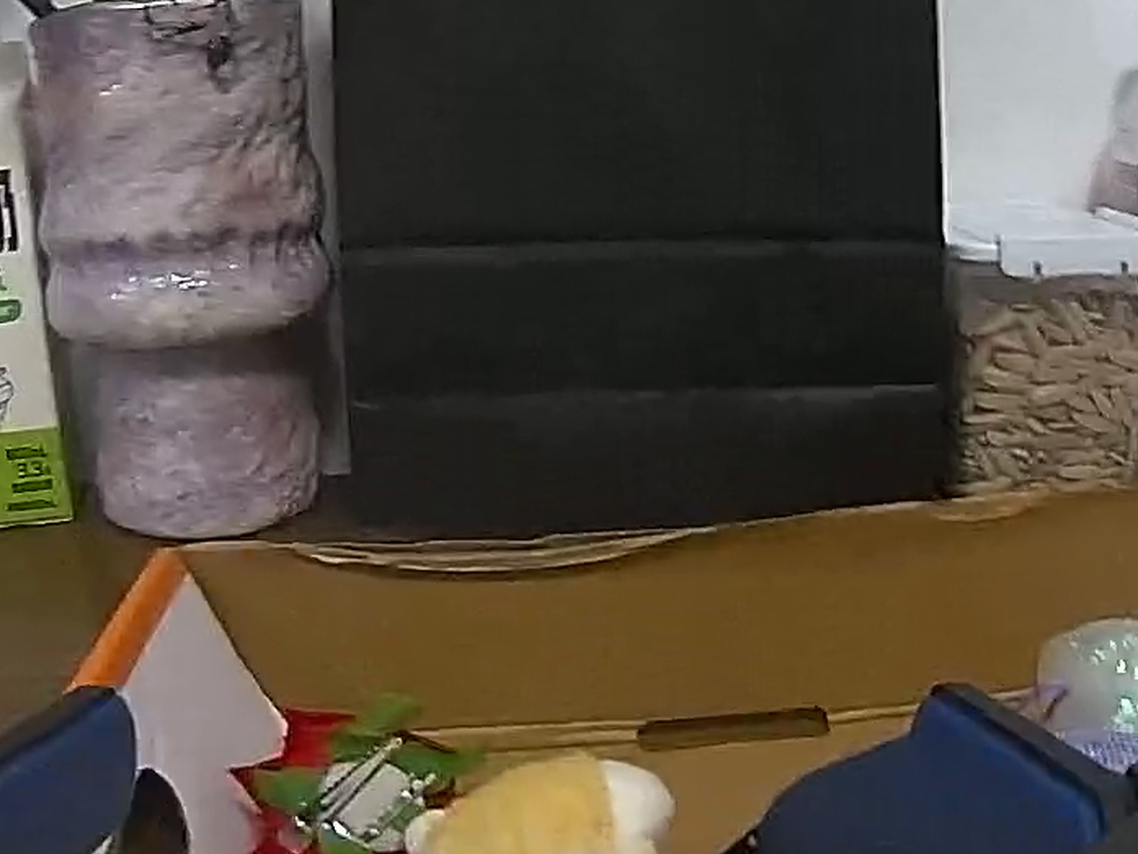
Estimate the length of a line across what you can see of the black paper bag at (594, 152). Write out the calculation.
Actual span: about 25.5 cm
Edges: (333, 158), (940, 146)
Span in the image = sqrt((940 - 333)^2 + (158 - 146)^2) = 607 px
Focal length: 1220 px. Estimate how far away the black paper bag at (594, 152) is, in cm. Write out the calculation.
Depth = focal length * actual span / span in the image = 1220 * 25.5 / 607 = 51.3 cm
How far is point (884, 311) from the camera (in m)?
0.50
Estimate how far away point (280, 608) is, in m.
0.35
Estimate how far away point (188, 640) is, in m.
0.32
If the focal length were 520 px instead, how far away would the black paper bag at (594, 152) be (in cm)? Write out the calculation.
Depth = focal length * actual span / span in the image = 520 * 25.5 / 607 = 21.8 cm
